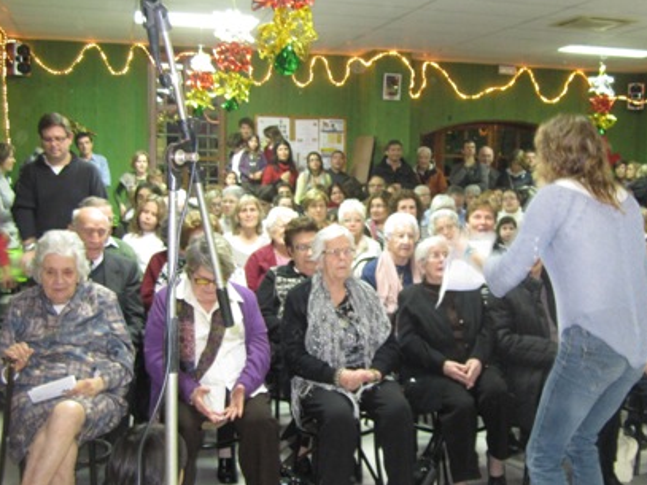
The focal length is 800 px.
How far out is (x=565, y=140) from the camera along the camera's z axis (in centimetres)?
211

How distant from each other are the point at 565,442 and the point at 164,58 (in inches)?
56.6

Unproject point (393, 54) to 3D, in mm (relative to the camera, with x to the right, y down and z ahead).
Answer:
(855, -2282, 9715)

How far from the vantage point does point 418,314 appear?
3.24 m

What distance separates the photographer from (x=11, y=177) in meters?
9.49

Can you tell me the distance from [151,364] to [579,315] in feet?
5.39

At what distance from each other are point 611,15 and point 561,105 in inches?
170

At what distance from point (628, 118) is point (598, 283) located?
10.2m

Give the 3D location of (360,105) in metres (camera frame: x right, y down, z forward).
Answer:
(0.48, -1.76, 10.32)

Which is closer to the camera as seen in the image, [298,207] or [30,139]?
[298,207]

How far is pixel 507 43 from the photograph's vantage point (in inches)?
347

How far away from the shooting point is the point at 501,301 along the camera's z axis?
11.0ft

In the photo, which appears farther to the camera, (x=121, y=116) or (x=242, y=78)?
(x=121, y=116)

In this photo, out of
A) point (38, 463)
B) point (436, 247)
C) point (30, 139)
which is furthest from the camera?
point (30, 139)

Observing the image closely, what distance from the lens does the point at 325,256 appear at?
3.19 metres

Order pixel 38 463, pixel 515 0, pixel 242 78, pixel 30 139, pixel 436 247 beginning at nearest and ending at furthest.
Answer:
pixel 38 463 → pixel 436 247 → pixel 242 78 → pixel 515 0 → pixel 30 139

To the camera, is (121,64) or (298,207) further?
(121,64)

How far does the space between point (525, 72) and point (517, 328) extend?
26.8ft

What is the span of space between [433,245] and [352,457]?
0.94 m

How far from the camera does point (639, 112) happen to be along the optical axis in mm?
11338

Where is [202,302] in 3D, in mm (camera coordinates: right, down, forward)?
(-458, 231, 3100)

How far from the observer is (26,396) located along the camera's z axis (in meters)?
2.84

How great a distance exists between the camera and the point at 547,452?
216 cm
